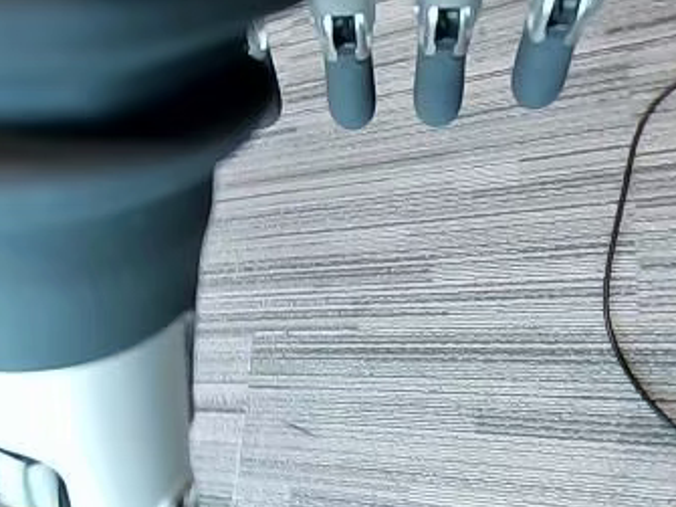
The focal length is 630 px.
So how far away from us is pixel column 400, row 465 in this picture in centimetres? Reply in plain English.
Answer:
Measured from the camera, pixel column 400, row 465 is 68.8 centimeters away.
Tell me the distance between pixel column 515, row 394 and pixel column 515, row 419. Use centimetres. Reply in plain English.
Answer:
Going straight from pixel column 515, row 394 to pixel column 515, row 419 covers 2.4 centimeters.
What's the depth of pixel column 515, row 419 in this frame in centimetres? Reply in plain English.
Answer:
The camera sees pixel column 515, row 419 at a depth of 64.7 centimeters.
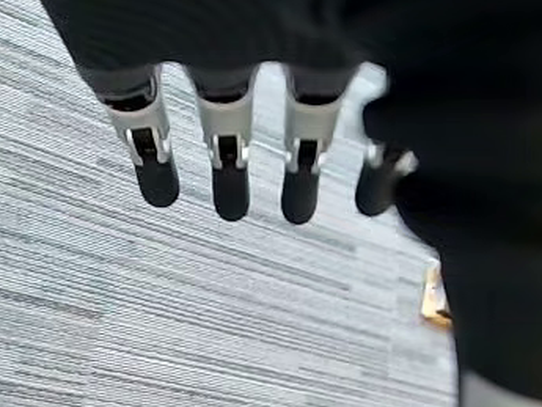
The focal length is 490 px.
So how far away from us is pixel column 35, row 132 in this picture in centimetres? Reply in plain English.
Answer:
Measured from the camera, pixel column 35, row 132 is 64.2 centimeters away.
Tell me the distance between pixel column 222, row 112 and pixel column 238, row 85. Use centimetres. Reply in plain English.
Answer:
Going straight from pixel column 222, row 112 to pixel column 238, row 85 covers 1.6 centimeters.
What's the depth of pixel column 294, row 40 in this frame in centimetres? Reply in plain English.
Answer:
The camera sees pixel column 294, row 40 at a depth of 8.7 centimeters.
